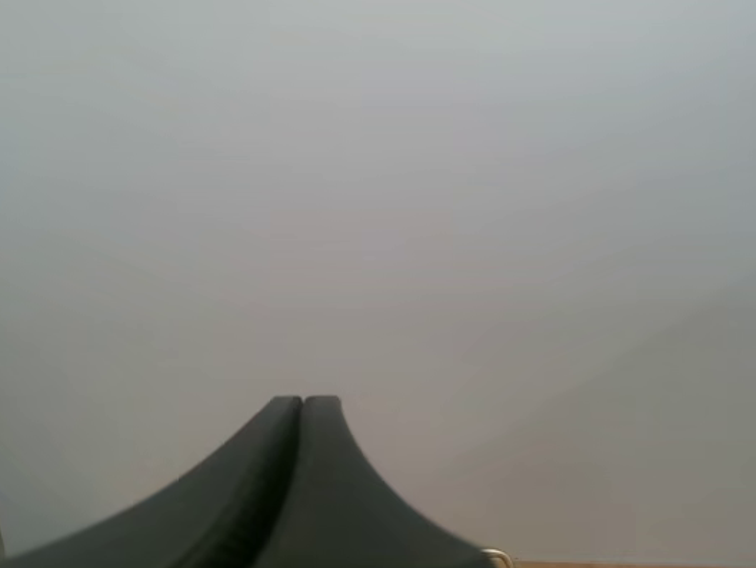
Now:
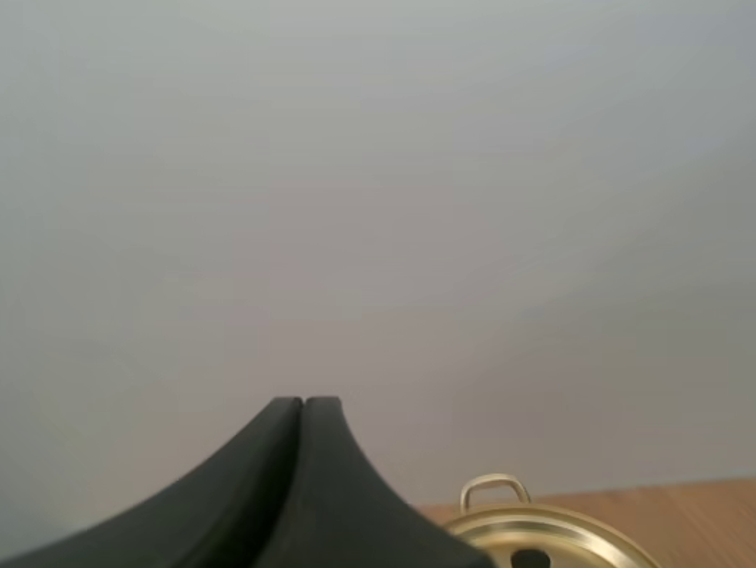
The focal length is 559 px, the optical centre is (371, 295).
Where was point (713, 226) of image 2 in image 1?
[707, 352]
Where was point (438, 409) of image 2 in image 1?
[446, 475]
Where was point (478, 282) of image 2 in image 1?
[495, 373]
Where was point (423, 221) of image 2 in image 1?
[455, 317]
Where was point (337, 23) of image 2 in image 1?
[403, 146]
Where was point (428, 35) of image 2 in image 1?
[479, 164]
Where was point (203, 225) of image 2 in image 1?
[265, 297]
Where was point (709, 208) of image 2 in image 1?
[705, 336]
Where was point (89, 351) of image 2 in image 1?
[151, 387]
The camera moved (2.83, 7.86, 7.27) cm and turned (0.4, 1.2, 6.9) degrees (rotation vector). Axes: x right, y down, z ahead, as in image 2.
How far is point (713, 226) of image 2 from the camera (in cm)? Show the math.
In image 1: (707, 352)
Lens distortion: small
Corrected for the turn = (707, 352) rotated by (-0.4, -1.2, -6.9) degrees = (696, 316)
Disparity in y = 316 - 226 = 90 px
Pixels from centre = 316 - 295 = 21 px
Depth = (focal length × move down - pixels from centre × move ahead) / disparity = (559 × 7.86 - 21 × 7.27) / 90 = (4393.74 - 152.67) / 90 = 4241.07 / 90 = 47.1 cm
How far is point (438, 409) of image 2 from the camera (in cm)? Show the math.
In image 1: (446, 475)
Lens distortion: small
Corrected for the turn = (446, 475) rotated by (-0.4, -1.2, -6.9) degrees = (456, 469)
Disparity in y = 469 - 409 = 60 px
Pixels from centre = 469 - 295 = 174 px
Depth = (focal length × move down - pixels from centre × move ahead) / disparity = (559 × 7.86 - 174 × 7.27) / 60 = (4393.74 - 1264.98) / 60 = 3128.76 / 60 = 52.1 cm
